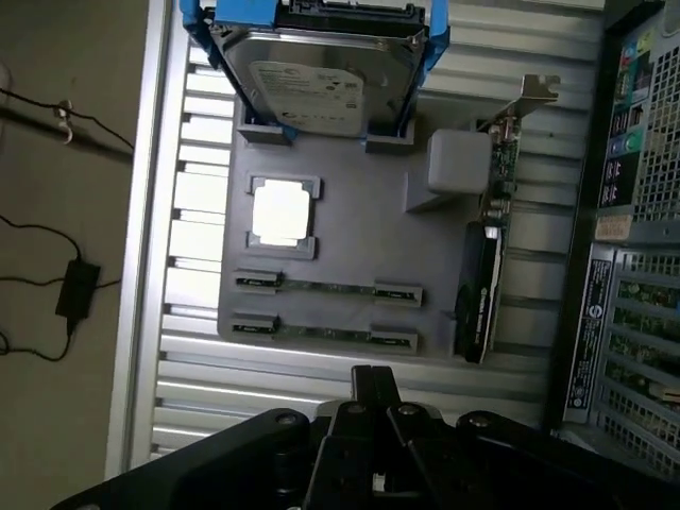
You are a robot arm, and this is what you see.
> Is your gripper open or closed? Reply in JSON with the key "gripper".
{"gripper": "closed"}
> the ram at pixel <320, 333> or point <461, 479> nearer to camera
Point <461, 479>
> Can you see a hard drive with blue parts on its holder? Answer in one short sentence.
Yes, there is a hard drive with blue holder parts at the top of the view.
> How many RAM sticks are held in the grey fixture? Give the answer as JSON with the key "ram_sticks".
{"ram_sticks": 2}
